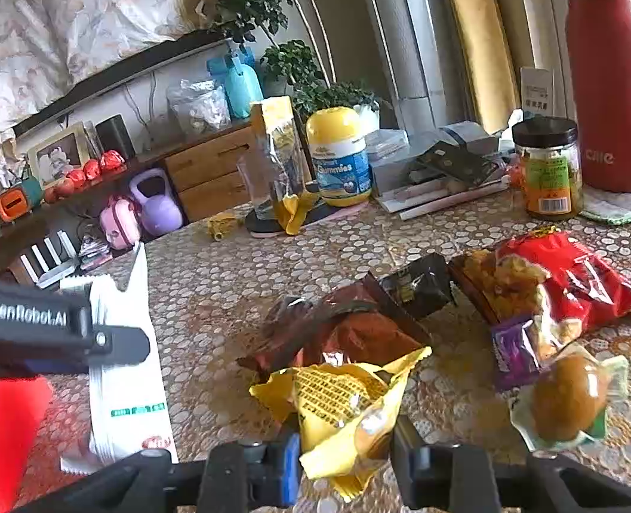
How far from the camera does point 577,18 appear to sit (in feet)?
1.11

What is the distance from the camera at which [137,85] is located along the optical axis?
172.7cm

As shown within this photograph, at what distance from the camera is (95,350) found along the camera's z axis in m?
0.18

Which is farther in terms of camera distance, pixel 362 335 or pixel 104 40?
pixel 104 40

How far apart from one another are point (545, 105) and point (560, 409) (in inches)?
15.85

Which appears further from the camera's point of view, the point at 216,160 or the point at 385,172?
the point at 216,160

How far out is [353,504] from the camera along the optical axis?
7.41 inches

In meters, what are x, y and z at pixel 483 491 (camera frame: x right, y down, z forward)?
(0.030, 0.042, 0.068)

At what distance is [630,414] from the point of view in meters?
0.18

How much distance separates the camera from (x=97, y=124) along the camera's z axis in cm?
175.0

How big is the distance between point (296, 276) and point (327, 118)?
0.18 meters

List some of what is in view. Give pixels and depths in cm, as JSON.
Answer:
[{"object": "tall red flask", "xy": [613, 68], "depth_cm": 33.0}, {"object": "yellow snack packet", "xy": [341, 404], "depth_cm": 12.4}, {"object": "red chip bag", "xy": [556, 277], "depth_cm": 22.9}, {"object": "purple packet", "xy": [514, 347], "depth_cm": 21.9}, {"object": "wrapped brown egg", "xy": [568, 401], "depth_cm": 17.4}, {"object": "jar", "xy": [547, 166], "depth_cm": 34.6}]

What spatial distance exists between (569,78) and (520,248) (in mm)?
1358

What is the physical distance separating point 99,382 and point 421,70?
1.56 meters

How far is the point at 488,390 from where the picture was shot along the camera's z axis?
0.23m

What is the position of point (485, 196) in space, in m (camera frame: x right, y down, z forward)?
(0.178, -0.067, 0.447)

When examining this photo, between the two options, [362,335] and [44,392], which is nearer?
[362,335]

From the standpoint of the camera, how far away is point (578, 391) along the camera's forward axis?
174 millimetres
